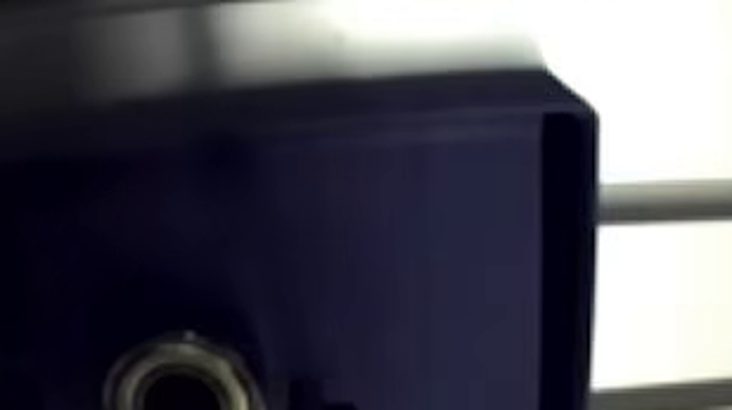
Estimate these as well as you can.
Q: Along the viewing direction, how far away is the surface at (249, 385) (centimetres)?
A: Roughly 17.7 centimetres
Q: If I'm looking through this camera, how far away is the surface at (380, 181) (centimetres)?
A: Roughly 17.4 centimetres
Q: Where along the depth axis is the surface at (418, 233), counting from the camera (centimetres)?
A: Roughly 17.8 centimetres
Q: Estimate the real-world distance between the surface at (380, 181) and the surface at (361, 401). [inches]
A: Roughly 2.0 inches
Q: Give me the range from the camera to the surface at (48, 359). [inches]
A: Roughly 7.2 inches
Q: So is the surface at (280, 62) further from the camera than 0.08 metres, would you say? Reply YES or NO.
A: YES
